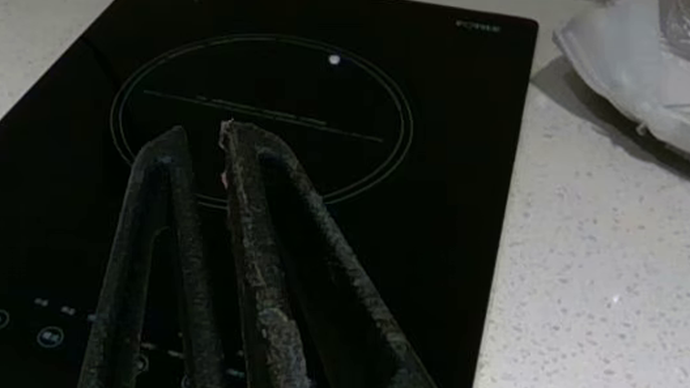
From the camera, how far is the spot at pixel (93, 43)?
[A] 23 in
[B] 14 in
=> A
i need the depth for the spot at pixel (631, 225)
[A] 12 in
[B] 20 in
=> B
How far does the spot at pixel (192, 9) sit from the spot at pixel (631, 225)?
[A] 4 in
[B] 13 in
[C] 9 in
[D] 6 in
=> B
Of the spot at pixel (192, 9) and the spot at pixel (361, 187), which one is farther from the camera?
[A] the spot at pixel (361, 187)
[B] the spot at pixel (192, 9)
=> B
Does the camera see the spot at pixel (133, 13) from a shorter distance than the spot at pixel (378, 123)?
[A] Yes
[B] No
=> B
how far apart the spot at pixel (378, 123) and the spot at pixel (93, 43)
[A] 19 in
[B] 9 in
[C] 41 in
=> B
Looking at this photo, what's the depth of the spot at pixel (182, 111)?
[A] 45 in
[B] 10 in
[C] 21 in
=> C
